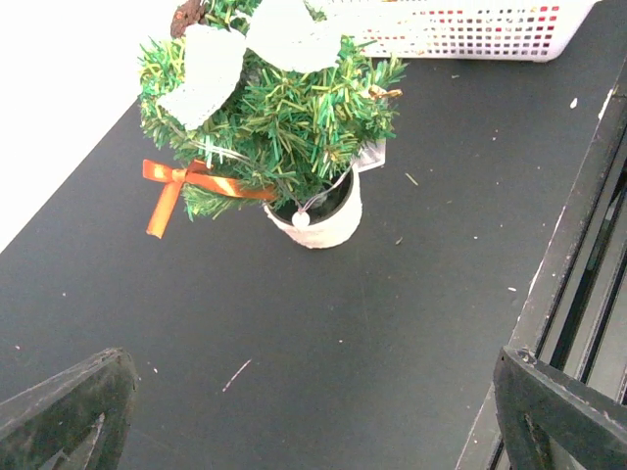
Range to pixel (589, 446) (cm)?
6.3
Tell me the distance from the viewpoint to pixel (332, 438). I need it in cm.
34.4
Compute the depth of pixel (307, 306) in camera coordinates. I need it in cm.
41.0
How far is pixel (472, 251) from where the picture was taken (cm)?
38.6
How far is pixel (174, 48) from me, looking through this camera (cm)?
23.8
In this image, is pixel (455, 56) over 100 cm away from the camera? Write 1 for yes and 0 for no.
0
